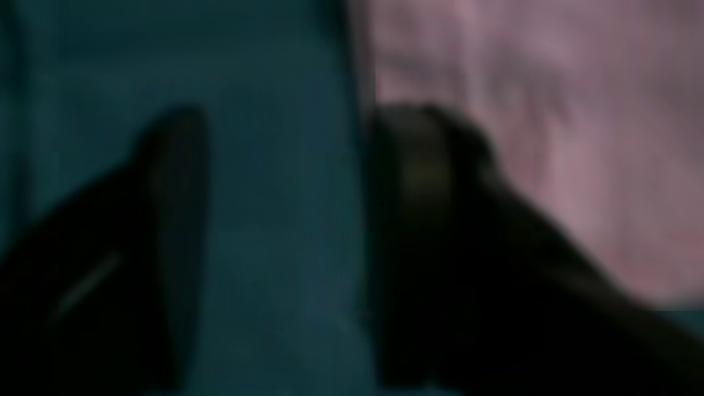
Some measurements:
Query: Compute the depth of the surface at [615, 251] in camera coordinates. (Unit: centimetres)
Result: roughly 16.6 cm
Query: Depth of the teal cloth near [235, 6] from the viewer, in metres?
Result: roughly 0.181 m
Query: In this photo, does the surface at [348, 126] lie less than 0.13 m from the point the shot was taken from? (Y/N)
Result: N
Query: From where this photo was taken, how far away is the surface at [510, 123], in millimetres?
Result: roughly 172 mm
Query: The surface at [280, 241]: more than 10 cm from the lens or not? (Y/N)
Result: Y
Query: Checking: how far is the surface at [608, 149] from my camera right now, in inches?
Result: roughly 6.7 in
